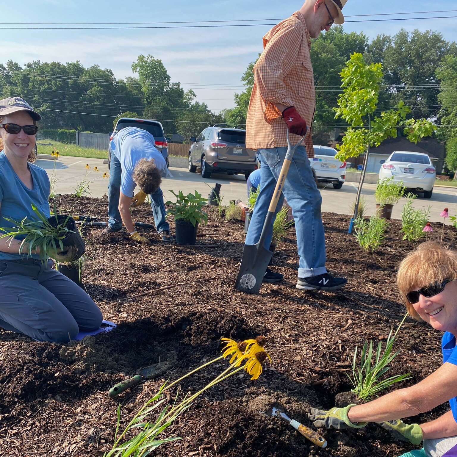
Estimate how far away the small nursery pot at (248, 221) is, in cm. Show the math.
Edges: (248, 210), (246, 233)
Physical size ≈ 32.1 cm
Size in the image = √((248 − 246)² + (233 − 210)²) = 23 px
Focal length ≈ 380 px
Distance = focal length × physical size / size in the image = 380 × 32.1 / 23 = 530.3 cm
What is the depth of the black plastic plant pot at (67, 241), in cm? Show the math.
Edges: (62, 214), (72, 261)
Physical size ≈ 32.2 cm
Size in the image = √((72 − 62)² + (261 − 214)²) = 48 px
Distance = focal length × physical size / size in the image = 380 × 32.2 / 48 = 254.9 cm
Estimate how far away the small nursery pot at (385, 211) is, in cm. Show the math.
Edges: (376, 206), (393, 206)
Physical size ≈ 33.1 cm
Size in the image = 393 − 376 = 17 px
Distance = focal length × physical size / size in the image = 380 × 33.1 / 17 = 739.9 cm
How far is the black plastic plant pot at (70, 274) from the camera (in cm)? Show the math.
Edges: (56, 264), (82, 283)
Physical size ≈ 27.8 cm
Size in the image = √((82 − 56)² + (283 − 264)²) = 32 px
Distance = focal length × physical size / size in the image = 380 × 27.8 / 32 = 330.1 cm
